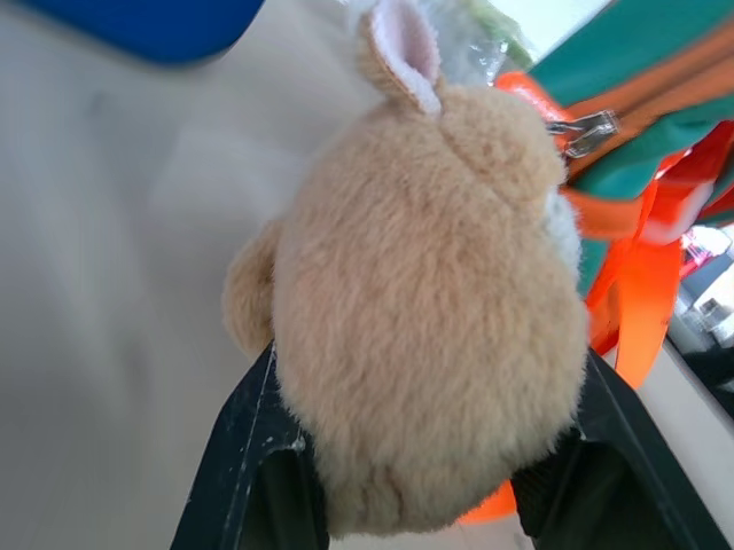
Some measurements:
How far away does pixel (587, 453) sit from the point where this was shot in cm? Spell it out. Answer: Six centimetres.
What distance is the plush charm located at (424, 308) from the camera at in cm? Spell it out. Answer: Six centimetres.
